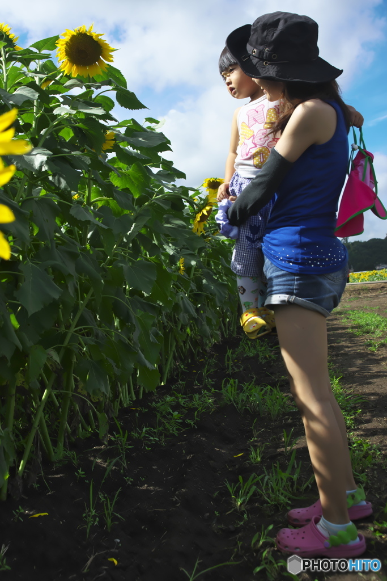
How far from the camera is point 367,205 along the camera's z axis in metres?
1.50

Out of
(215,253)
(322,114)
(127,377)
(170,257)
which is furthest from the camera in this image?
(215,253)

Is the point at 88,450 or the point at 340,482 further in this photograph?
the point at 88,450

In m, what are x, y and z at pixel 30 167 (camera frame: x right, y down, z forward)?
(-0.49, -0.37, 1.42)

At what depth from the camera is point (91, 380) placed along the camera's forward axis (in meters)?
1.78

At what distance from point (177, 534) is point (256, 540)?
0.94 feet

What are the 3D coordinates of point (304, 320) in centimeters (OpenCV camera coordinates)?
(34, 9, 145)

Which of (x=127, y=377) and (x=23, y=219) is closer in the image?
(x=23, y=219)

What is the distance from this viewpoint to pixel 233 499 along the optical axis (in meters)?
1.96

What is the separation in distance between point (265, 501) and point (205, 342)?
7.45 feet

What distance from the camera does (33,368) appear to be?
5.16ft

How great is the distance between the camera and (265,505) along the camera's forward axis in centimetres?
188

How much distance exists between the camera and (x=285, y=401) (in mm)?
3014

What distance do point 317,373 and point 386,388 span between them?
77.4 inches

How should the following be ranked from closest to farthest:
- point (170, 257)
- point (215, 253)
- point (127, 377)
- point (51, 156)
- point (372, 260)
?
point (51, 156)
point (127, 377)
point (170, 257)
point (215, 253)
point (372, 260)

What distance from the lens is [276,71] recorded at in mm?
1435

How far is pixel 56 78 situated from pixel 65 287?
0.98 meters

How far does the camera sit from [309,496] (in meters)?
1.91

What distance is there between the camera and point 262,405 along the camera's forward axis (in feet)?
9.66

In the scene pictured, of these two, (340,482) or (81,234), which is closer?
(340,482)

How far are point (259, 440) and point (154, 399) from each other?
79 cm

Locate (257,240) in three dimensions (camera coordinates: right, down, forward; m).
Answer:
(0.25, -0.19, 1.84)

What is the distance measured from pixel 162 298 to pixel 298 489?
106 cm
